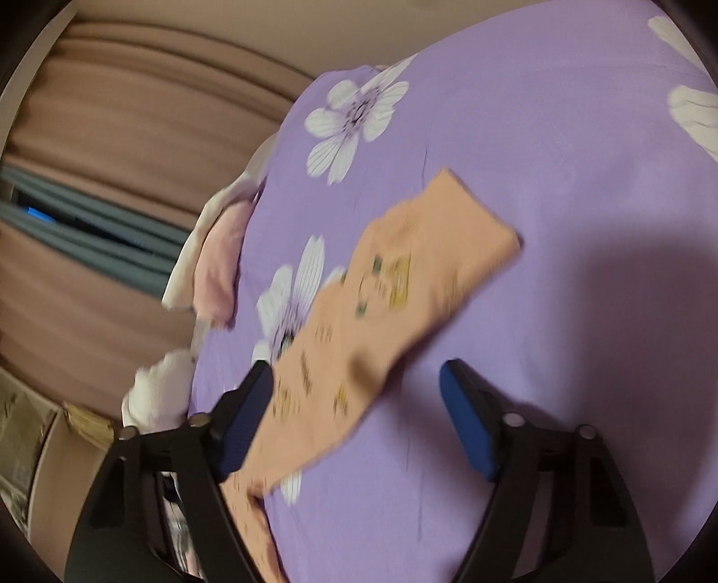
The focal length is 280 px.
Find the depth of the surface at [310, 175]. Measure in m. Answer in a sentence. The depth of the surface at [310, 175] is 0.394 m.
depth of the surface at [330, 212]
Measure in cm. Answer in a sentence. The range from the camera to the surface at [330, 212] is 31.4 cm.
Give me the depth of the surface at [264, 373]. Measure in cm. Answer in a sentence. Along the camera's viewing axis, the surface at [264, 373] is 10.4 cm out.
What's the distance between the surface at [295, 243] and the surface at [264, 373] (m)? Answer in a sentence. As the crow flies, the surface at [295, 243] to the surface at [264, 373] is 0.288 m.
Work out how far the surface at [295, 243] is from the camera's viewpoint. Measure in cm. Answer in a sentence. Measured from the camera, the surface at [295, 243] is 36.8 cm away.
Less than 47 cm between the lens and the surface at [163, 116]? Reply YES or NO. NO
